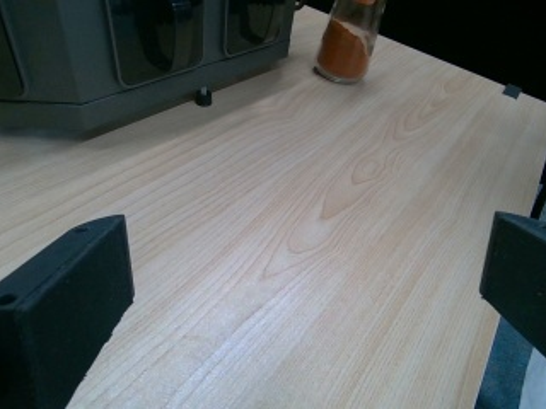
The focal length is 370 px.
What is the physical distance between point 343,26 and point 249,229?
12.45 inches

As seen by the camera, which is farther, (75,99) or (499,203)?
(499,203)

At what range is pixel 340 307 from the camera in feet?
0.798

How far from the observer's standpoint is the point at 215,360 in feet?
0.669

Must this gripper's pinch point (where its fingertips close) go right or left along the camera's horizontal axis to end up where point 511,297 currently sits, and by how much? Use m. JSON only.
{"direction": "right", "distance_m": 0.047}

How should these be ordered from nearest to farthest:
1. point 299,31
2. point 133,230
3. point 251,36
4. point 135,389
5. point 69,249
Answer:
point 69,249
point 135,389
point 133,230
point 251,36
point 299,31

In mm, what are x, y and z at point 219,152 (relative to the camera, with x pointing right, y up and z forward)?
(-50, 48, 343)

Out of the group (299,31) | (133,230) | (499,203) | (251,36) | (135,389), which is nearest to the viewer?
(135,389)

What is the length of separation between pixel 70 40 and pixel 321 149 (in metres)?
0.235

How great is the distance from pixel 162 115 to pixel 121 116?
5.6cm

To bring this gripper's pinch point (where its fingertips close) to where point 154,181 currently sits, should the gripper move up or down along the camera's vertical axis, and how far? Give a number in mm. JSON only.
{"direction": "up", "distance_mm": 26}

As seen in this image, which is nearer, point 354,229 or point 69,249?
point 69,249

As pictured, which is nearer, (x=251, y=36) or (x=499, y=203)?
(x=499, y=203)

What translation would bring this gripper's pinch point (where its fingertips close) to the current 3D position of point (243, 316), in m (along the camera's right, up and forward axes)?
(-0.027, -0.062, 0.114)

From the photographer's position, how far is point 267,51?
43.7 cm

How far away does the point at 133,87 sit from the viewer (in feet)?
1.042

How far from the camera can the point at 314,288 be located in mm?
251

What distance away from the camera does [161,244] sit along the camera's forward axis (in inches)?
10.07

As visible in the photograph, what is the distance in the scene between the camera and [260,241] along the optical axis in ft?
0.896

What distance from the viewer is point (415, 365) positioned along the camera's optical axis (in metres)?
0.222

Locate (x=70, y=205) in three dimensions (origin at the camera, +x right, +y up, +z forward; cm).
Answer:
(-14.8, -0.1, 26.7)

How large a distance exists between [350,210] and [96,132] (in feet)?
0.785

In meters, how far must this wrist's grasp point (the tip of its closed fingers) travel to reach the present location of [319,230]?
0.181

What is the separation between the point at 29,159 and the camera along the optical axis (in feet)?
0.963

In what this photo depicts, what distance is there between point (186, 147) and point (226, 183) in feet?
0.194

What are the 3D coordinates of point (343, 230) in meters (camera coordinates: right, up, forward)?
(0.056, -0.021, 0.296)
